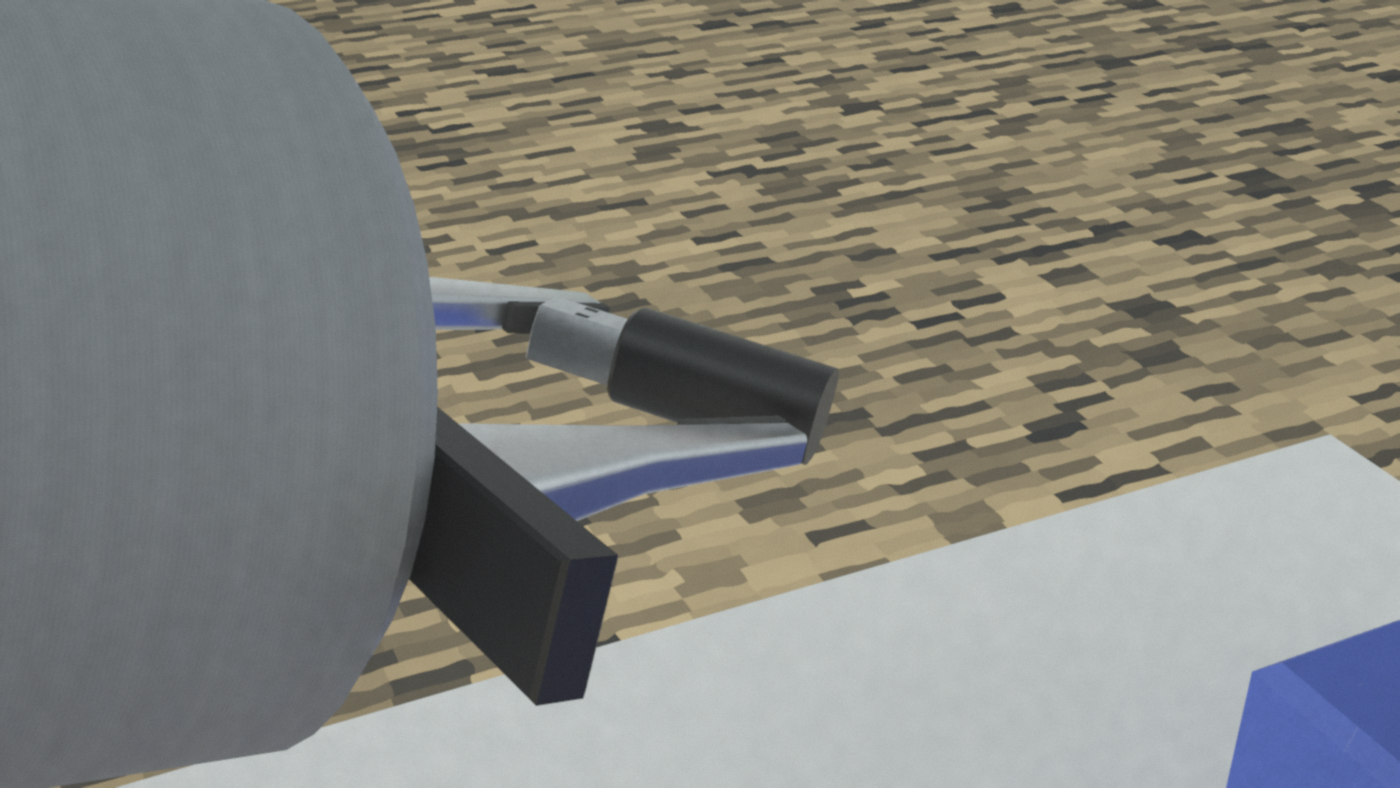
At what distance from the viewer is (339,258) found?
0.152 metres

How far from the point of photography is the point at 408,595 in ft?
6.674

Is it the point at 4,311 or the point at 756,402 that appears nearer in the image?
the point at 4,311

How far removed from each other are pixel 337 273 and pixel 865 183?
2957 mm

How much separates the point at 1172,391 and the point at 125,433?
2.429 meters

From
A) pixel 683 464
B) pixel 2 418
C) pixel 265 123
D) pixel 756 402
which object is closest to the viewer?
pixel 2 418

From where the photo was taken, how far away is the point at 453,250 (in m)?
2.819

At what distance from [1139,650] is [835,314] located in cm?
205.8

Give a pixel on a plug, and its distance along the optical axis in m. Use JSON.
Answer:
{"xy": [683, 367], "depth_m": 0.219}

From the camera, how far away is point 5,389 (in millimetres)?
133

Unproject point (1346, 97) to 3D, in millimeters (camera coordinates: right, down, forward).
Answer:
(1282, -588, 3461)

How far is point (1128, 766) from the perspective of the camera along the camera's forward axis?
1.805 ft

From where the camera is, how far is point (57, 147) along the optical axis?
0.459 ft

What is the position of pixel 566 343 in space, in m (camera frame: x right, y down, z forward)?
(-0.017, -0.007, 0.225)

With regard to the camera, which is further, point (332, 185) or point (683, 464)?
point (683, 464)

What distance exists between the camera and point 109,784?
5.774 feet

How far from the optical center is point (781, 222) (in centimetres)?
292.6

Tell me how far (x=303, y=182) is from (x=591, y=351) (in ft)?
0.248
